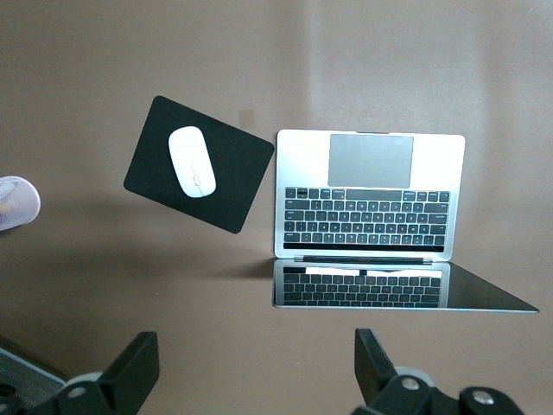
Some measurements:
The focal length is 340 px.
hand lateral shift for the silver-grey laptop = 15 cm to the right
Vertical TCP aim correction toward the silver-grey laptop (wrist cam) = up
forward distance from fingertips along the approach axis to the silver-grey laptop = 39 cm
